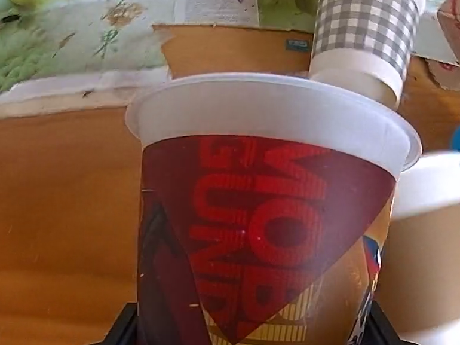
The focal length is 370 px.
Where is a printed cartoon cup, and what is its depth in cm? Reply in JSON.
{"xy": [269, 179], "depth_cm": 7.4}
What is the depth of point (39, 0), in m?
0.208
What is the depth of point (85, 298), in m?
0.171
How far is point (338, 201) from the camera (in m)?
0.076
